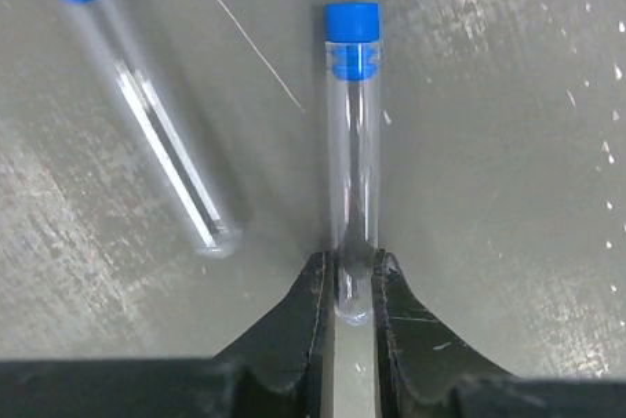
If I'm looking through this camera, how far away is the blue cap at (352, 21)? No need to be exact.
=> 12 centimeters
